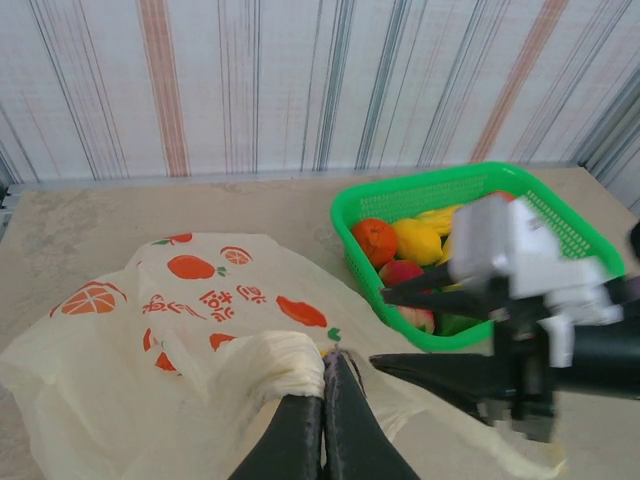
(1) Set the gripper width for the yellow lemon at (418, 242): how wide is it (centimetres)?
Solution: Approx. 6.1cm.
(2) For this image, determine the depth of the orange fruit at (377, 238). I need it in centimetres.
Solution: Approx. 54.6cm.
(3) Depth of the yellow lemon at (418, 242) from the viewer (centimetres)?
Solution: Approx. 56.3cm.
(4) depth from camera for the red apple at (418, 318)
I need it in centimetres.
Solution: Approx. 48.3cm.
